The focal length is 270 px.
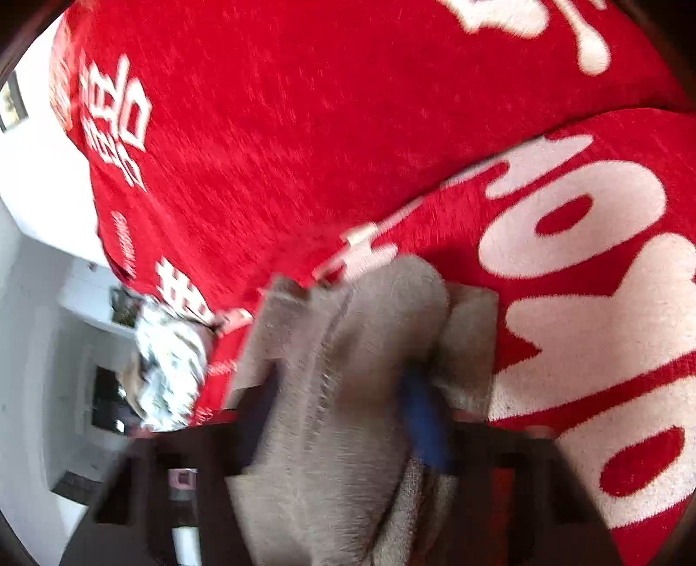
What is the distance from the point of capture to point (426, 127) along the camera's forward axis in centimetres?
13.9

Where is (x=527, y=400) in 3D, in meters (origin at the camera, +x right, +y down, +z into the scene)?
(0.086, 0.048, 0.096)

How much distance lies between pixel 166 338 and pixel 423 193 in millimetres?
825

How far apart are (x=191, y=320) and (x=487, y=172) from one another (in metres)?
0.866

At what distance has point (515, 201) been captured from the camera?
14.3 centimetres

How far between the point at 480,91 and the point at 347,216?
15.9 centimetres

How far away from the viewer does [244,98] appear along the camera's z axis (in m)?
0.151

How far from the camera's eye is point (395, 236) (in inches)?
9.51

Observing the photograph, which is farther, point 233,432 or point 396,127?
point 396,127

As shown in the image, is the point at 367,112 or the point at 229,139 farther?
the point at 229,139

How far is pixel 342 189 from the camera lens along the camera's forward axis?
0.656 feet

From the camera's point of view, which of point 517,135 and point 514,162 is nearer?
point 517,135

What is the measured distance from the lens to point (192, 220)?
302 millimetres

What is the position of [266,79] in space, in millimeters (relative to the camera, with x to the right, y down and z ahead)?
(-52, -151, 135)

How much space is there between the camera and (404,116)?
136 millimetres

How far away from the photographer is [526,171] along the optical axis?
142 mm

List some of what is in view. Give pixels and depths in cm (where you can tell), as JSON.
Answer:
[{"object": "red blanket", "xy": [305, 130], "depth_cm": 16.0}, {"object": "white patterned cloth", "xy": [169, 361], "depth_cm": 73.7}, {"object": "grey garment", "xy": [339, 391]}]

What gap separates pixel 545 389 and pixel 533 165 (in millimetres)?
151
